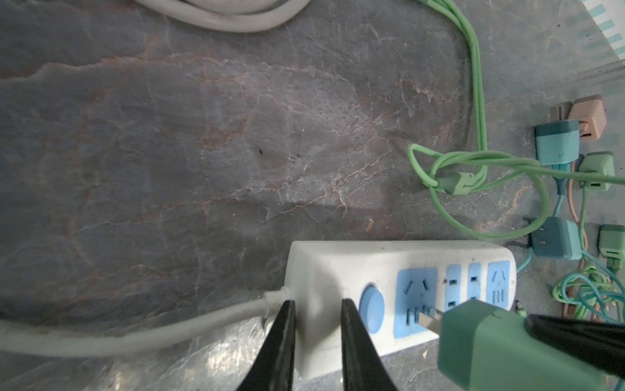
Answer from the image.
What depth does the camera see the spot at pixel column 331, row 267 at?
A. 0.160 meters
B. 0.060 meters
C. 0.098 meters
C
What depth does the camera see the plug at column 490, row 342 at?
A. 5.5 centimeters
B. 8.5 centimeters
B
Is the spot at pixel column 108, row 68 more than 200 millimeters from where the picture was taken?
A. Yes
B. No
B
